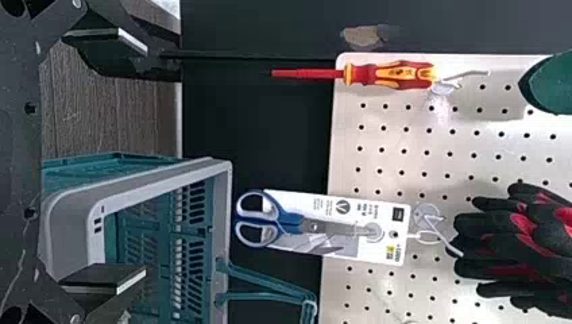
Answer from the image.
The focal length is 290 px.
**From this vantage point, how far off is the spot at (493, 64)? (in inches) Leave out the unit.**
14.4

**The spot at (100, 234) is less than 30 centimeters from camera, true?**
Yes

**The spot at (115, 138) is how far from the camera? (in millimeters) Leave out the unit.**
379

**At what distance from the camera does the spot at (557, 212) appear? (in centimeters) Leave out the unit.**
26.2

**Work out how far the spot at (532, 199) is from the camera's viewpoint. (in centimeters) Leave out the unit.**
30.6

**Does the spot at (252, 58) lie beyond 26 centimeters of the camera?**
Yes

